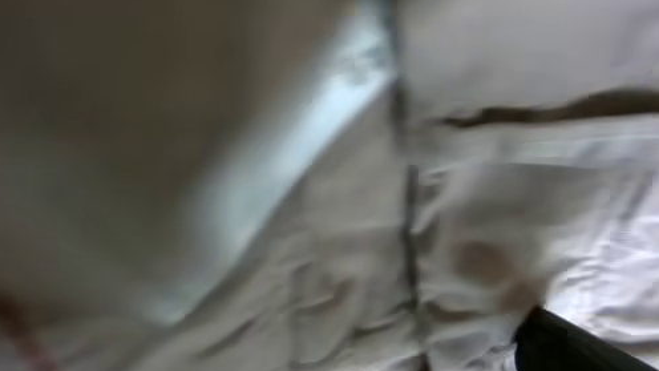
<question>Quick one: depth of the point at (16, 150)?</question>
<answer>Maybe 8.9 cm.</answer>
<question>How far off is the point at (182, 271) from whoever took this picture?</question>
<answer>Approximately 11.7 cm.</answer>
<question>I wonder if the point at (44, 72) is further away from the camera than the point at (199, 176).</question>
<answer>No</answer>
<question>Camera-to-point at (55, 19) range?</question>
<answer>7.6 cm, roughly.</answer>
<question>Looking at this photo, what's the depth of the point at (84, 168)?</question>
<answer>It's 9.4 cm away.</answer>
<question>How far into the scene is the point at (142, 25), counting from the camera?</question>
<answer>7.9 cm.</answer>
